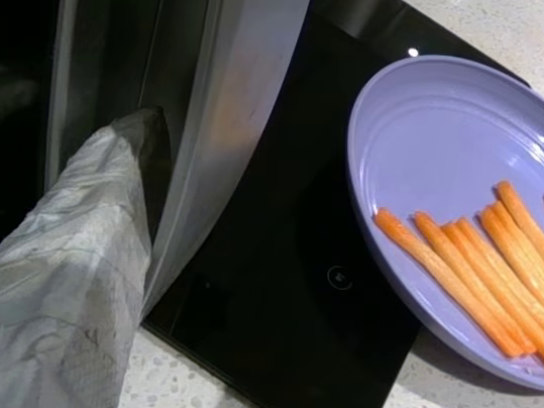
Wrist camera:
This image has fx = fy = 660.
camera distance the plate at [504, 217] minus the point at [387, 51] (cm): -7.7
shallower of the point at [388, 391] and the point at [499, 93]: point at [388, 391]
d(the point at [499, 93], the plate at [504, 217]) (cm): 9.3
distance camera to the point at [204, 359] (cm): 26.7
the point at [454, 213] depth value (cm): 34.5
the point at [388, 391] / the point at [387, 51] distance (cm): 23.3
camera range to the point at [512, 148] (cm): 38.8
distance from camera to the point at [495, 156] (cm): 37.9
